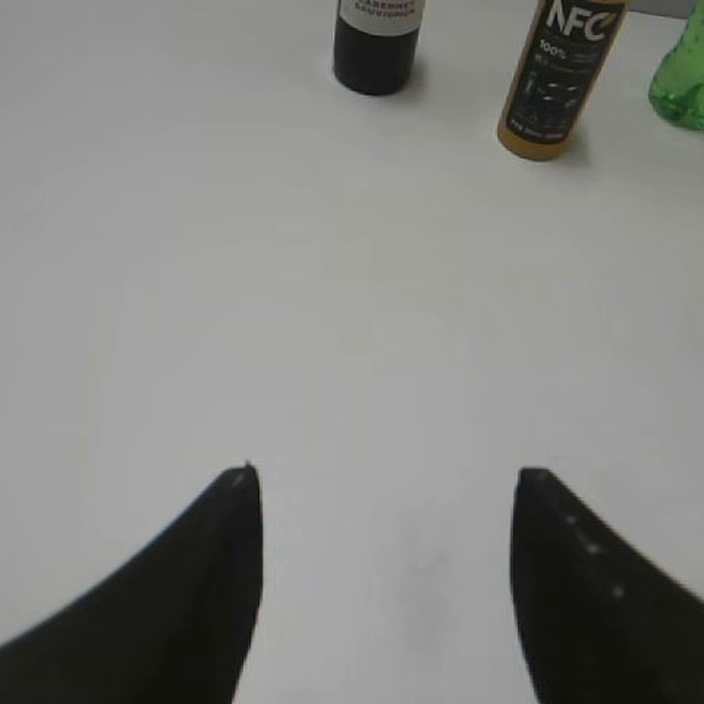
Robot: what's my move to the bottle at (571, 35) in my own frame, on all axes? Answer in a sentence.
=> I'd say 11.4 centimetres right, 8.6 centimetres up and 37.5 centimetres forward.
